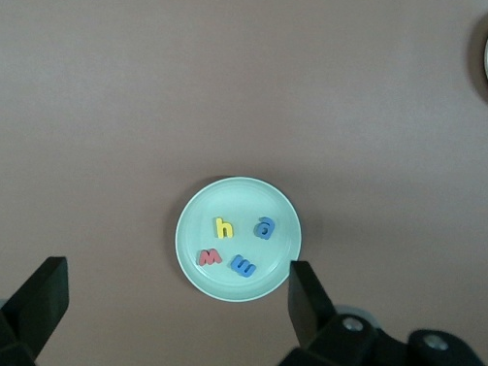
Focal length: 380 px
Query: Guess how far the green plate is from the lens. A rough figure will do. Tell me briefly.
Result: Estimated at 0.61 m.
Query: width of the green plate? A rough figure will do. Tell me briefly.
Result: Somewhere near 0.20 m.
